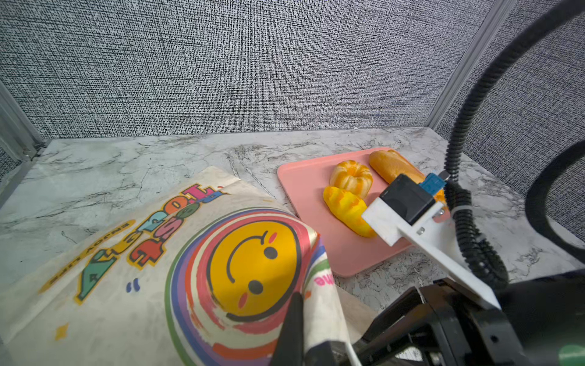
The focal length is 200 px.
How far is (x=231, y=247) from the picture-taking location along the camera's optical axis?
12.7cm

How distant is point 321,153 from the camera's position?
557 mm

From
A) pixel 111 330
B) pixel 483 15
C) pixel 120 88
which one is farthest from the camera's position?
pixel 483 15

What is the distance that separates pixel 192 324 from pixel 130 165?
43.1cm

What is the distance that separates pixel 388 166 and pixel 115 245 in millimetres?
493

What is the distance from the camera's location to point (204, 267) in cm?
12.1

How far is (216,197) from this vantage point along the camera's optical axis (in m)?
0.173

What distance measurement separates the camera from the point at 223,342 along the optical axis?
10.1cm

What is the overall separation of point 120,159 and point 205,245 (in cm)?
42.7

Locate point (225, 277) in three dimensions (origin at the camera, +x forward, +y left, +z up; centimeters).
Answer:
(11.7, 4.4, -4.8)

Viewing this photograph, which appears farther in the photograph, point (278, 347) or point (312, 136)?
point (312, 136)

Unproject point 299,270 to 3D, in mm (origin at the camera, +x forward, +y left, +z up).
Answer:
(115, 1, -43)

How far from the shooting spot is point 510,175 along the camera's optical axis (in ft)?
2.137

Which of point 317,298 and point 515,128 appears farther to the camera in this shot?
point 515,128

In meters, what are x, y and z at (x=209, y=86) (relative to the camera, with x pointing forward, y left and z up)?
(0.498, 0.224, 0.232)

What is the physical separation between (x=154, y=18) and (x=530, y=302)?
2.036 ft

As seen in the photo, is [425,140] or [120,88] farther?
[425,140]

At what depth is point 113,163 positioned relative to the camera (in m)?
0.403

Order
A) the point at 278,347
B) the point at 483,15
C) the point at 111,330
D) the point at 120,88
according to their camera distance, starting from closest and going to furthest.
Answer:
the point at 278,347 → the point at 111,330 → the point at 120,88 → the point at 483,15

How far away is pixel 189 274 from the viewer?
0.396 ft

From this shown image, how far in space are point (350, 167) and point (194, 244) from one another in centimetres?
37.2

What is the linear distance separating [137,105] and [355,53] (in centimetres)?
57.0

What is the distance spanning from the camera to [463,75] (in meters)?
0.728
